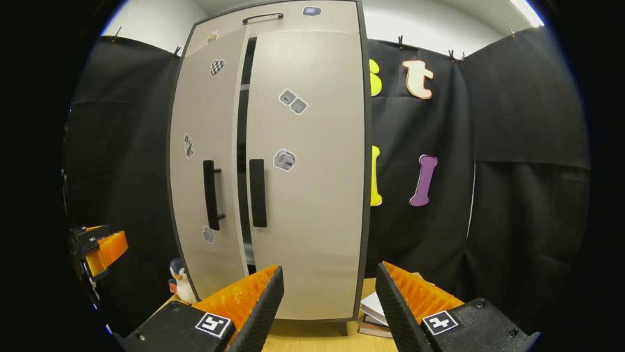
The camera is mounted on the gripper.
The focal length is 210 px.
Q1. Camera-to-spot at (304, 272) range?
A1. about 16.8 inches

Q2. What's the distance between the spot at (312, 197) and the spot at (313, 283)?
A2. about 9.1 inches

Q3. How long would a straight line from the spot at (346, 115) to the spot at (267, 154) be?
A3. about 7.1 inches

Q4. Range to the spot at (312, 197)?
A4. about 16.4 inches

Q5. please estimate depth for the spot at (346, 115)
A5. about 16.1 inches

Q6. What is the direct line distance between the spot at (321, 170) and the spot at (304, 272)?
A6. about 10.1 inches

